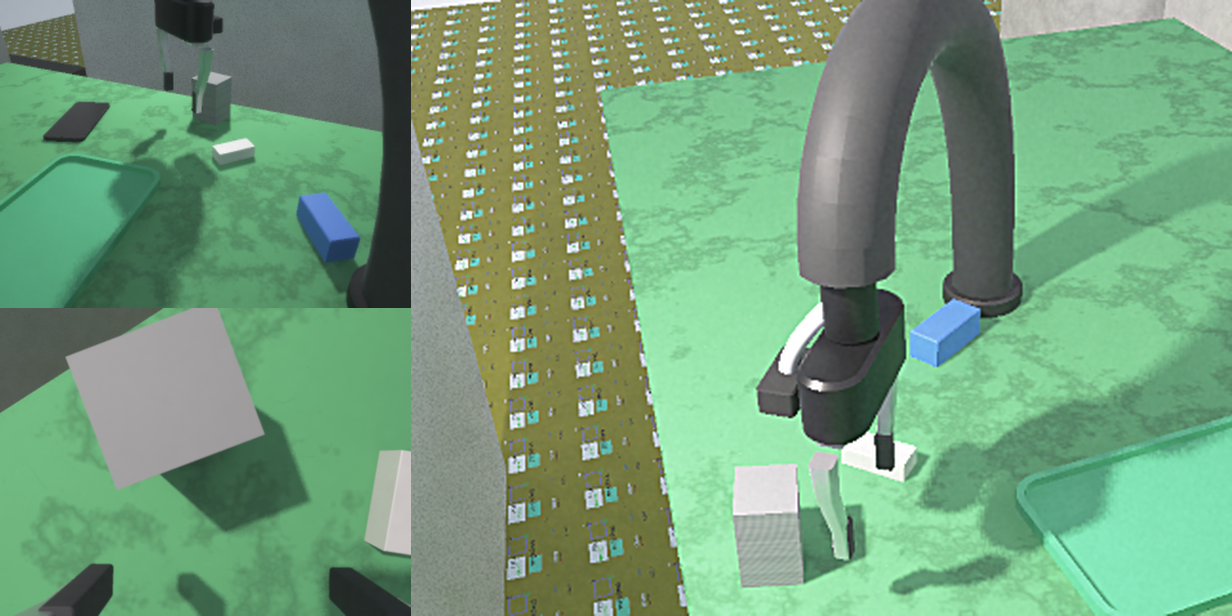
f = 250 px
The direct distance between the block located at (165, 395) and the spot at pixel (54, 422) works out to 12.1 cm.
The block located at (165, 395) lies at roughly 8.7 cm from the camera.
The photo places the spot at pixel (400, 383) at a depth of 16.8 cm.
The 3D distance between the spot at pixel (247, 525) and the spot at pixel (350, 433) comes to 9.5 cm.
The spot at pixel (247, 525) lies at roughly 17.0 cm from the camera.
